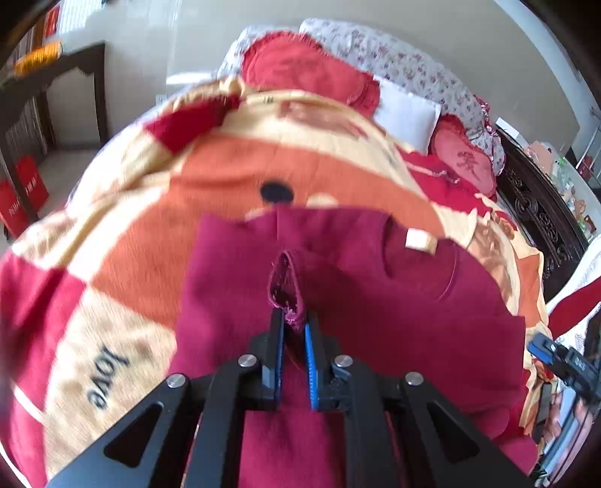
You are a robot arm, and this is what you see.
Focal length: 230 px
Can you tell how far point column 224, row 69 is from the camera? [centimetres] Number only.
62
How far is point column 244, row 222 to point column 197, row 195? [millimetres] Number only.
58
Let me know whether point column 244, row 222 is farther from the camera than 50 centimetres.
no
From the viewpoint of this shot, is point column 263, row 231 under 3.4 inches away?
no
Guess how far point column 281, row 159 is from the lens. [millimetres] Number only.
247
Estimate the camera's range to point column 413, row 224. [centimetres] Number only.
24
